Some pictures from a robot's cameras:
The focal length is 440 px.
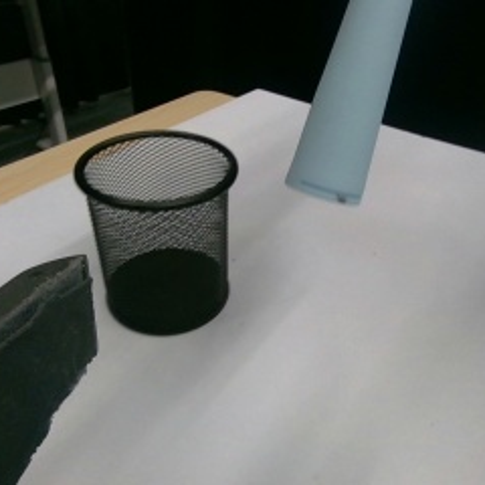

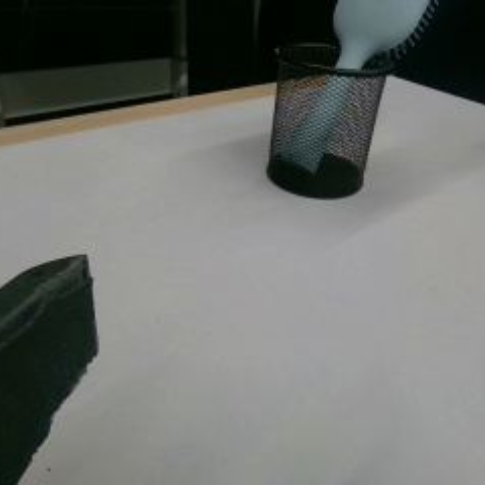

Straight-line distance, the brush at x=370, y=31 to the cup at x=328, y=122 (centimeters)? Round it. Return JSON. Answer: {"estimate_cm": 8}
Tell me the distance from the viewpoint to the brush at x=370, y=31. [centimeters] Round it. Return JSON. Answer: {"estimate_cm": 32}
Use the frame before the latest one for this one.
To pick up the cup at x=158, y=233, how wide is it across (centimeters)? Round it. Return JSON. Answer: {"estimate_cm": 7}
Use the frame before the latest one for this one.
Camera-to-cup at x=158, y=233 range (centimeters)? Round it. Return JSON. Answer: {"estimate_cm": 23}
